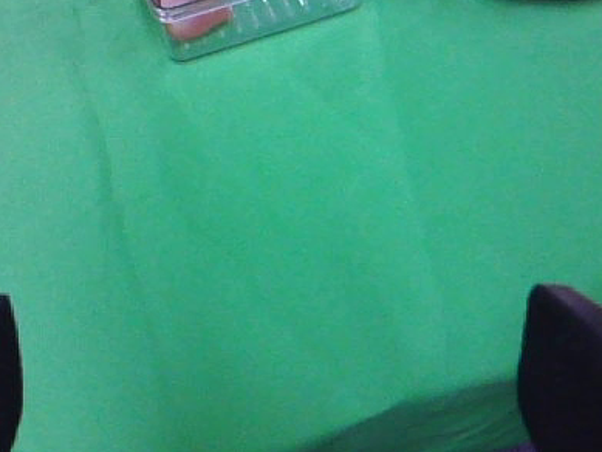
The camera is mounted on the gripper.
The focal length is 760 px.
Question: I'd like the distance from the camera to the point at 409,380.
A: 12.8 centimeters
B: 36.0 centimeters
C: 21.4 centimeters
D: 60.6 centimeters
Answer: B

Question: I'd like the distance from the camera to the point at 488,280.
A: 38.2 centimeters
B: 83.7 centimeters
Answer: A

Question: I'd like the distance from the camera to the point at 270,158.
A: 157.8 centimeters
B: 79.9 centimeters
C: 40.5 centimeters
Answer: C

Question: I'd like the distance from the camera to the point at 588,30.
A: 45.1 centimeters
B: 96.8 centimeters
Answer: A

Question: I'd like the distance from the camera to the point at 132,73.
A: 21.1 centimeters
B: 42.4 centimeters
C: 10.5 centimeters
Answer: B

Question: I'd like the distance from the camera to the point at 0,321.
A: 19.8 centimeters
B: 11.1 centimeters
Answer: B

